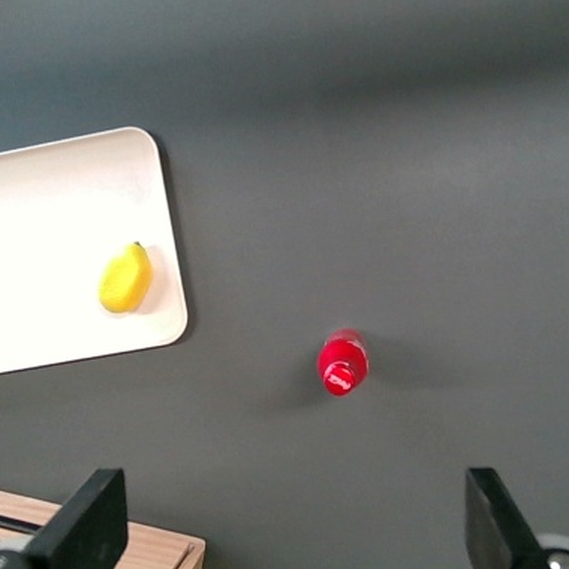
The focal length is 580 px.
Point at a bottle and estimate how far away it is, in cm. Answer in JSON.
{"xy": [343, 358], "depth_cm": 55.6}
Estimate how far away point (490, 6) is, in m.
0.679
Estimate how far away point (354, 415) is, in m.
0.693
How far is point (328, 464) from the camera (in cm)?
69.6
